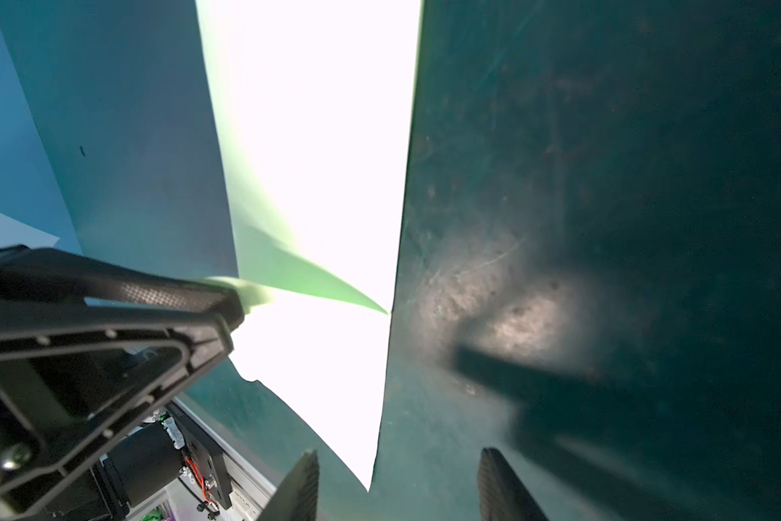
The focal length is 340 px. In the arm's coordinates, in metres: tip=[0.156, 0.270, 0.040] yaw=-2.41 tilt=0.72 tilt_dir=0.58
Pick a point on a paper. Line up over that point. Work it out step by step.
Paper: at (311, 67)
Going straight down, the gripper lands at: (442, 412)
Error right in the picture ≈ -0.051 m
Error up in the picture ≈ 0.101 m
Picture right, in the arm's axes = (cos(yaw), sin(yaw)) = (cos(-2.41), sin(-2.41)) = (-0.744, -0.668)
Picture up, in the arm's axes = (-sin(yaw), cos(yaw)) = (0.668, -0.744)
Move = error right × picture right + error up × picture up = -0.051 × (-0.744, -0.668) + 0.101 × (0.668, -0.744) = (0.105, -0.041) m
Goal = tip + move = (0.156, 0.270) + (0.105, -0.041) = (0.261, 0.229) m
Length of the move = √(0.105² + (-0.041)²) = 0.113 m
Lined up before moving (within 0.02 m)? 0.113 ≥ 0.02, so no
